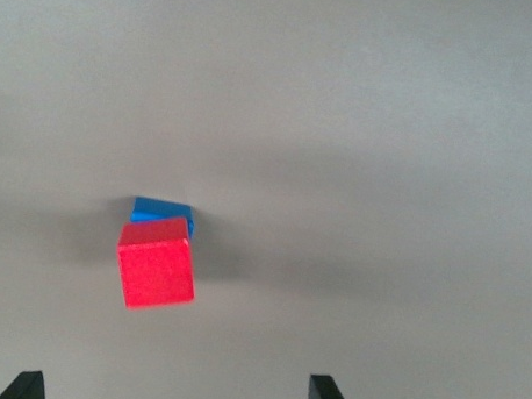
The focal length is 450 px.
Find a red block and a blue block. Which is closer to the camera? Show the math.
Red block: at (153, 249), depth ≈ 31.9 cm
Blue block: at (148, 208), depth ≈ 37.8 cm
Comparison: 31.9 < 37.8
Answer: red block
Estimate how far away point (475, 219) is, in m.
0.43
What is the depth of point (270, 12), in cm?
35.7
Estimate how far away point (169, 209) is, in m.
0.39
